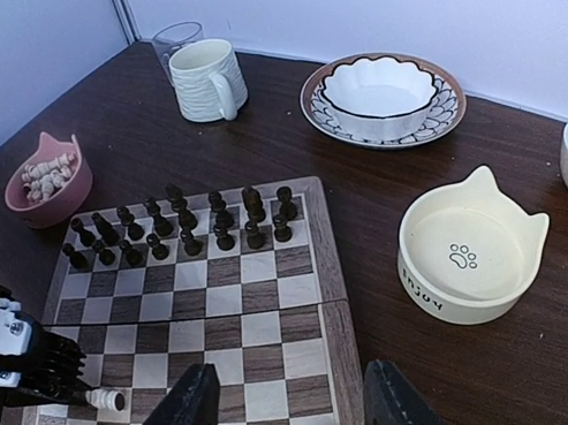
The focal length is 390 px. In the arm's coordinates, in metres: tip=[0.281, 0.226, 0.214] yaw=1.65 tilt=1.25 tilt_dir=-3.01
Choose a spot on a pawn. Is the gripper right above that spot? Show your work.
Pawn: at (160, 251)
Where the gripper would land: below the picture
Offset right in the picture ≈ -0.147 m
Offset up in the picture ≈ 0.175 m
Picture right, in the arm's axes = (cos(yaw), sin(yaw)) = (cos(1.65), sin(1.65)) = (-0.079, 0.997)
Picture up, in the arm's axes = (-sin(yaw), cos(yaw)) = (-0.997, -0.079)
Move = offset right * picture right + offset up * picture up = -0.147 * (-0.079, 0.997) + 0.175 * (-0.997, -0.079) = (-0.163, -0.160) m
Target = tip + move = (0.281, 0.226) + (-0.163, -0.160) = (0.118, 0.066) m
Length of the move = sqrt((-0.163)^2 + (-0.160)^2) = 0.228 m
Lined up (within 0.02 m)? 0.228 >= 0.02, so no
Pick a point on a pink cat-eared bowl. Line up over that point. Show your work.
Pink cat-eared bowl: at (43, 215)
Where the gripper would land: below the picture
Offset right in the picture ≈ -0.333 m
Offset up in the picture ≈ 0.242 m
Picture right, in the arm's axes = (cos(yaw), sin(yaw)) = (cos(1.65), sin(1.65)) = (-0.079, 0.997)
Picture up, in the arm's axes = (-sin(yaw), cos(yaw)) = (-0.997, -0.079)
Move = offset right * picture right + offset up * picture up = -0.333 * (-0.079, 0.997) + 0.242 * (-0.997, -0.079) = (-0.215, -0.351) m
Target = tip + move = (0.281, 0.226) + (-0.215, -0.351) = (0.066, -0.125) m
Length of the move = sqrt((-0.215)^2 + (-0.351)^2) = 0.412 m
Lined up to begin with (within 0.02 m)? 0.412 >= 0.02, so no
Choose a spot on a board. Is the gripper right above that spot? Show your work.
Board: at (263, 315)
Where the gripper would land: below the picture
Offset right in the picture ≈ -0.048 m
Offset up in the picture ≈ 0.111 m
Picture right, in the arm's axes = (cos(yaw), sin(yaw)) = (cos(1.65), sin(1.65)) = (-0.079, 0.997)
Picture up, in the arm's axes = (-sin(yaw), cos(yaw)) = (-0.997, -0.079)
Move = offset right * picture right + offset up * picture up = -0.048 * (-0.079, 0.997) + 0.111 * (-0.997, -0.079) = (-0.107, -0.057) m
Target = tip + move = (0.281, 0.226) + (-0.107, -0.057) = (0.174, 0.169) m
Length of the move = sqrt((-0.107)^2 + (-0.057)^2) = 0.121 m
Lined up (within 0.02 m)? 0.121 >= 0.02, so no
